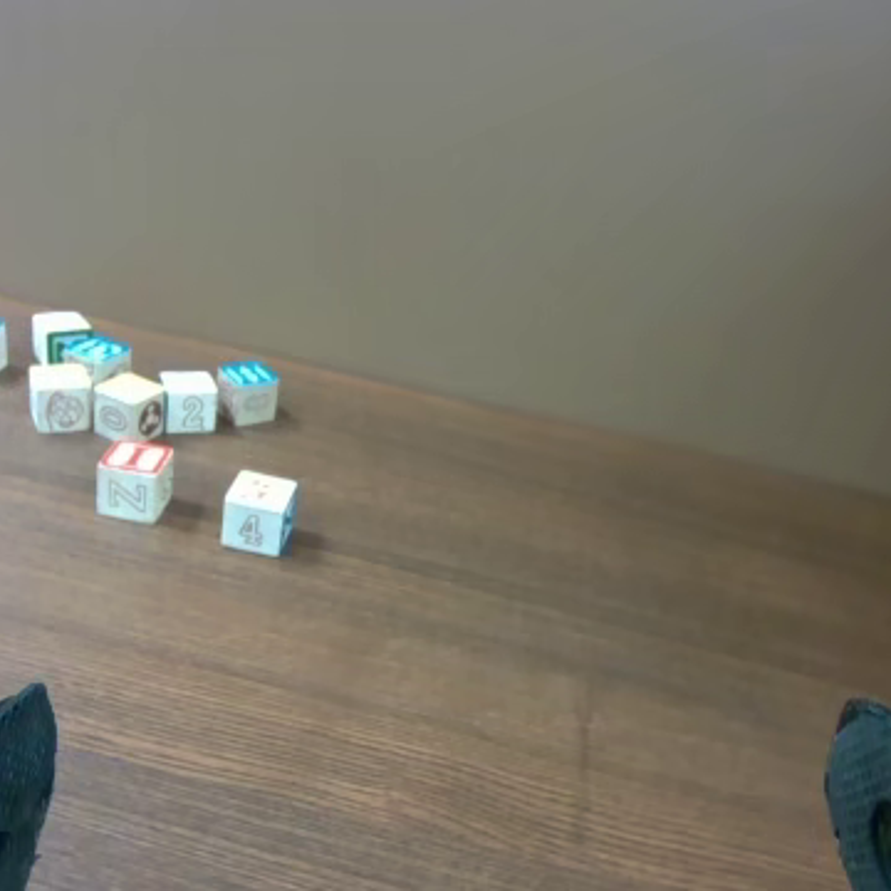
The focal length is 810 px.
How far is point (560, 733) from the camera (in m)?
0.34
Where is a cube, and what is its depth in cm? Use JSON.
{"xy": [261, 498], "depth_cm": 39.8}
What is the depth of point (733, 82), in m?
0.52
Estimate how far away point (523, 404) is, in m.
0.64
